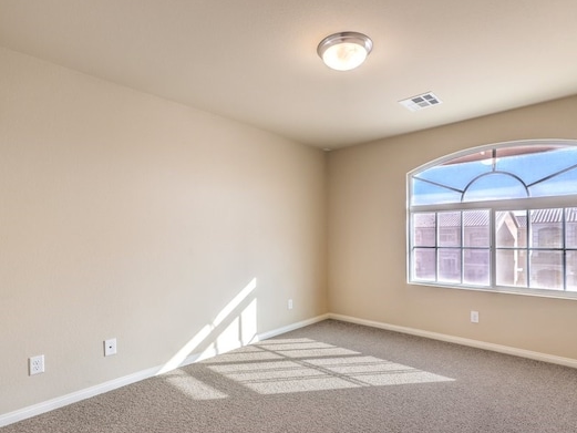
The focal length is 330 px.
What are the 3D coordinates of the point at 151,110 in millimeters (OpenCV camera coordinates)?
(-1242, -964, 3081)

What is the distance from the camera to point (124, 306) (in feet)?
9.37

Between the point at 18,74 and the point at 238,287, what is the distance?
262 cm

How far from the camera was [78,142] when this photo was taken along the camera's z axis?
265cm

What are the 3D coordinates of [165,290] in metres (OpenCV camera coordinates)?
(-1.15, 0.70, 3.13)

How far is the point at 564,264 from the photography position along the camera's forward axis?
3.14 m

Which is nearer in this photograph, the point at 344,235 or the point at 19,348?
the point at 19,348

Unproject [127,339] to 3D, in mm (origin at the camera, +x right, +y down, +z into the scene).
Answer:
(-1368, 1053, 2866)

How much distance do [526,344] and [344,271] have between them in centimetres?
229

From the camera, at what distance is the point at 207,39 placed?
2.22 m

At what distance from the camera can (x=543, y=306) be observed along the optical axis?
3178mm

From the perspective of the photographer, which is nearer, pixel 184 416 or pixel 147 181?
pixel 184 416

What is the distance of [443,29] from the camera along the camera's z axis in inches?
81.2

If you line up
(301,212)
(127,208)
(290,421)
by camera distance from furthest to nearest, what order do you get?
(301,212) > (127,208) > (290,421)

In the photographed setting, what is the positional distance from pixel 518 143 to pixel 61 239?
14.1 feet

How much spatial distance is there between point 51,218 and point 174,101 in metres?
1.49

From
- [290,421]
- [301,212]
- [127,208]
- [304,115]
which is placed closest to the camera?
[290,421]

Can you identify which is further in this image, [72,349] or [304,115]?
[304,115]

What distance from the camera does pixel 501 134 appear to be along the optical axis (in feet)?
11.4

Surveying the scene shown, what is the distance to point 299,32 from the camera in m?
2.12

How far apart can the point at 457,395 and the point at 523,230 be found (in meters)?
1.90

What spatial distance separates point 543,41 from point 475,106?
1171 millimetres

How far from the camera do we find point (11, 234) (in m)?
2.33
